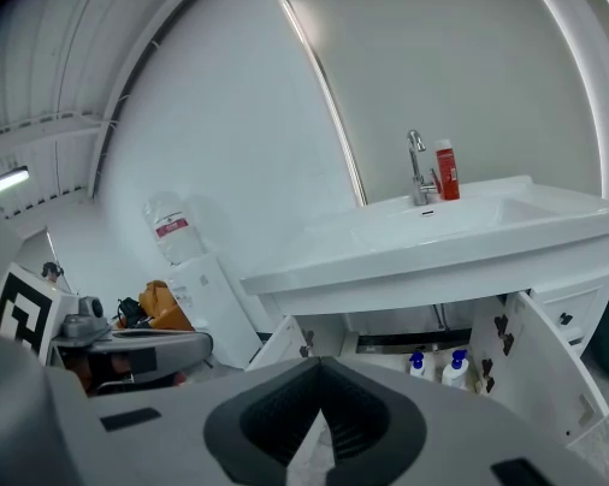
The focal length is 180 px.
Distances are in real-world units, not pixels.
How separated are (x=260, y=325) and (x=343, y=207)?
1.048 m

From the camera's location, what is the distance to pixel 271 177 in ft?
2.928

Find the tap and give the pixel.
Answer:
(423, 193)

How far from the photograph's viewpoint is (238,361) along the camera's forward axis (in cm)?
110.6

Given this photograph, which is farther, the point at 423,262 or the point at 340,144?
the point at 340,144

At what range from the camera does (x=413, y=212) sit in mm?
584

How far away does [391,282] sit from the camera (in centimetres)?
31.0

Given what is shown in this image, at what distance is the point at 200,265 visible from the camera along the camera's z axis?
109.5 centimetres

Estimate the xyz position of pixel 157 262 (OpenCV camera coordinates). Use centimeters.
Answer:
(-156.3, 16.7, 166.9)

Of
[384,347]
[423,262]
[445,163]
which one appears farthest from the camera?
[384,347]

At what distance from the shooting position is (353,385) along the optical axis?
6.5cm

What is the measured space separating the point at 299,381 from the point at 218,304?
123.7 centimetres

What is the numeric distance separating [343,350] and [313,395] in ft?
2.650

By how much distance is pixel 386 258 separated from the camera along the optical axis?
0.908 feet

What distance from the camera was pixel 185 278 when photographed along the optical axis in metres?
1.001

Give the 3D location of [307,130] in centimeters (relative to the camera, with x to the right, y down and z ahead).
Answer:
(0.5, -49.9, 75.6)

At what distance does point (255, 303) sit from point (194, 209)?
2.556ft

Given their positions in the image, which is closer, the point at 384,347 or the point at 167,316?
the point at 384,347
